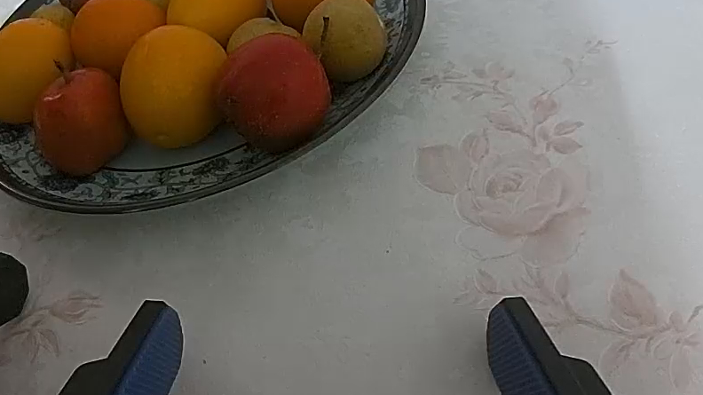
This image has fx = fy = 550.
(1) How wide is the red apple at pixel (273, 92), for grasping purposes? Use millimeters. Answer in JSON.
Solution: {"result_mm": 30}
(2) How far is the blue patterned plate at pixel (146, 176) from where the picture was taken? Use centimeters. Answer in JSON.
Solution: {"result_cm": 15.5}
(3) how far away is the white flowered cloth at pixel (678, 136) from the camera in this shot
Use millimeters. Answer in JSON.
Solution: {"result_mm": 151}
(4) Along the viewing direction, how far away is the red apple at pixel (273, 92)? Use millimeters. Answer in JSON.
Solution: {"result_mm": 134}
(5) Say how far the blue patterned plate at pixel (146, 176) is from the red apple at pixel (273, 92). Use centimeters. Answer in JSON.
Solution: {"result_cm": 5.0}
